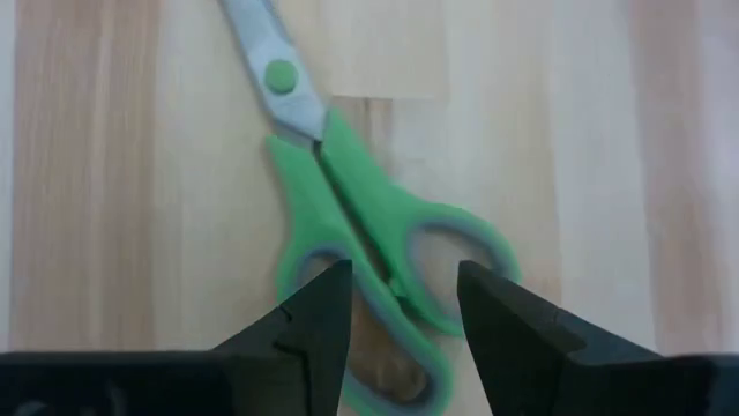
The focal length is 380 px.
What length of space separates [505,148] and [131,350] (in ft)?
0.46

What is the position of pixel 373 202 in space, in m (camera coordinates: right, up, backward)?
(0.001, 0.002, -0.118)

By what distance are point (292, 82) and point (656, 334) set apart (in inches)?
6.79

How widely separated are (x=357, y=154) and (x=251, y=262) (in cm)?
4.7

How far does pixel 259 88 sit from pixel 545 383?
0.11 metres

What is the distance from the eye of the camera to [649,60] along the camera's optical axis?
16.0 cm

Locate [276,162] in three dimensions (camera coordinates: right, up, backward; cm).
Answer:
(-2.9, 1.5, -11.8)

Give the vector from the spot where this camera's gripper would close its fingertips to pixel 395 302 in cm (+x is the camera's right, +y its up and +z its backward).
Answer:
(-0.3, -1.1, -1.1)

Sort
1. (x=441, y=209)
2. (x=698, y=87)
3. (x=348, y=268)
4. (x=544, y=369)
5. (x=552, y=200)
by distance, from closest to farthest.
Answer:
(x=544, y=369)
(x=348, y=268)
(x=441, y=209)
(x=552, y=200)
(x=698, y=87)

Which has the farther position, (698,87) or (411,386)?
(698,87)

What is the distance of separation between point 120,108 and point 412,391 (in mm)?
126

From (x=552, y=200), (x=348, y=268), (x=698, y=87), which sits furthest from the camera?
(x=698, y=87)

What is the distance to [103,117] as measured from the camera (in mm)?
110

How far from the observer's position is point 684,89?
16.4cm

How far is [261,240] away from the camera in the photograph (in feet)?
0.38

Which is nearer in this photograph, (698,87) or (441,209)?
(441,209)

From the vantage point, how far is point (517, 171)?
5.59 inches

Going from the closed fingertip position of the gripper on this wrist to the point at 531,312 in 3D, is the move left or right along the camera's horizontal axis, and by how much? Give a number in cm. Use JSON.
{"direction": "right", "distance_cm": 2.1}

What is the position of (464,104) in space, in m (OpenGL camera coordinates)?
(0.035, 0.039, -0.138)

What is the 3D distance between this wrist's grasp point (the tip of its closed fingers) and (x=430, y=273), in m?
0.02

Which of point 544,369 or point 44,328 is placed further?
point 44,328

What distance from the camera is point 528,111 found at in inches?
5.69

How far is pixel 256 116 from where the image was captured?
0.394 feet

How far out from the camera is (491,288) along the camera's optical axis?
0.09m

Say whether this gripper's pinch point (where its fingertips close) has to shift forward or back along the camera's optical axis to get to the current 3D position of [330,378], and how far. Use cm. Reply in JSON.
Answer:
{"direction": "back", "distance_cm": 3.2}

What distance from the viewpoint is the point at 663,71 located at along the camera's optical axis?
0.531ft

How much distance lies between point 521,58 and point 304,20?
0.273 ft
